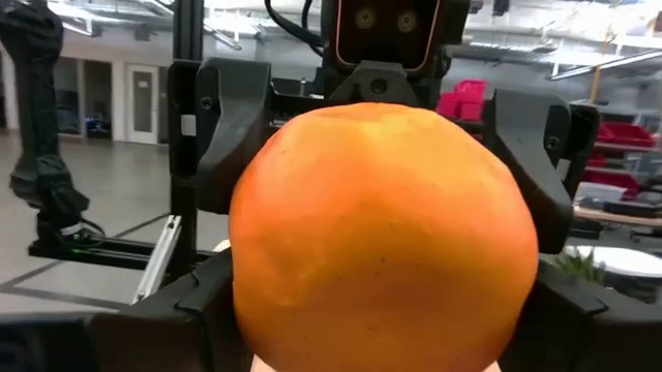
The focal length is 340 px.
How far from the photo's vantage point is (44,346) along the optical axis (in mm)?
34

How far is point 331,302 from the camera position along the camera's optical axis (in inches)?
2.43

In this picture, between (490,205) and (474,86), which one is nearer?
(490,205)

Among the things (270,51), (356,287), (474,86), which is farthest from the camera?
(270,51)

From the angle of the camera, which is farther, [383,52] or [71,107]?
[71,107]

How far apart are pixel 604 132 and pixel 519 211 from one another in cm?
450.3

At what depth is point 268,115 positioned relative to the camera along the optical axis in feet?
0.419

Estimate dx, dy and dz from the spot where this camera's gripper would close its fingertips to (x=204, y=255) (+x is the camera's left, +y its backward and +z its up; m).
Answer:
(0.257, -0.515, -0.113)

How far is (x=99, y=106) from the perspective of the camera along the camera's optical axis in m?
4.590

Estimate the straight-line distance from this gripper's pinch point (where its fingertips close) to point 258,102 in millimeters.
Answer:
61

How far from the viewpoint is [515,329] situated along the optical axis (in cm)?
7.4

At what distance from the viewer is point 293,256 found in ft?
0.204

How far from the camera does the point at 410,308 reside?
62 mm

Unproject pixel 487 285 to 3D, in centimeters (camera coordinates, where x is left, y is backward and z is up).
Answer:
(-2.8, -6.2, -1.9)

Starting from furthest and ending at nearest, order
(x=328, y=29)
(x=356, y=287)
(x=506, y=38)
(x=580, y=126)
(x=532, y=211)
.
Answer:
(x=506, y=38)
(x=328, y=29)
(x=580, y=126)
(x=532, y=211)
(x=356, y=287)

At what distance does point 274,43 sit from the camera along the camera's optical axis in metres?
4.169

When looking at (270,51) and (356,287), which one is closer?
(356,287)

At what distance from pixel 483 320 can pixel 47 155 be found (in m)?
0.745

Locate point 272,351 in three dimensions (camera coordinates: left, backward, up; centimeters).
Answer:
(1.3, -6.8, -3.4)

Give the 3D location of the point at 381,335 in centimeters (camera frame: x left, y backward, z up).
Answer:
(-0.9, -6.4, -2.9)

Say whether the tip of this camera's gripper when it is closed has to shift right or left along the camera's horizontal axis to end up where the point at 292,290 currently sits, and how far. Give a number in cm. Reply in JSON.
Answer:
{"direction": "left", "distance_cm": 1.9}

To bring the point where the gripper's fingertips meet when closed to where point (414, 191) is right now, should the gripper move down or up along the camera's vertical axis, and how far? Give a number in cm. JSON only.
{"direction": "up", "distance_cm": 1.7}

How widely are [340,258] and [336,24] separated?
12.4 cm

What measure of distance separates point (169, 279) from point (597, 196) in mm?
2386

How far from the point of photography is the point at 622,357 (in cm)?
5.3

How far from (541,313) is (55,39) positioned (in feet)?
2.573

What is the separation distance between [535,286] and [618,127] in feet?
14.896
